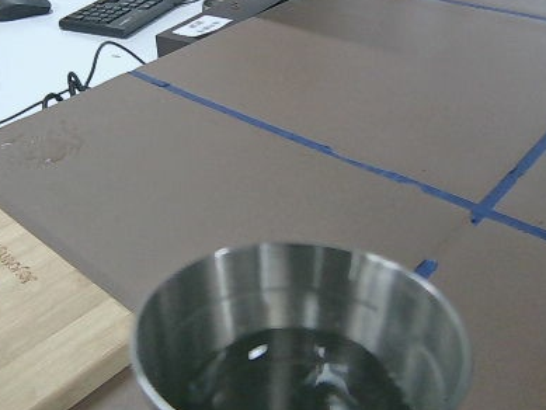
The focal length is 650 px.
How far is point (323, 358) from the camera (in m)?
0.170
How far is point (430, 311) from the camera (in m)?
0.156
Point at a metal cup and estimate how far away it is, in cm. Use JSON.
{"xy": [258, 407], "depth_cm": 16.2}
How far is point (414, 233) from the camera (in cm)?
45.0
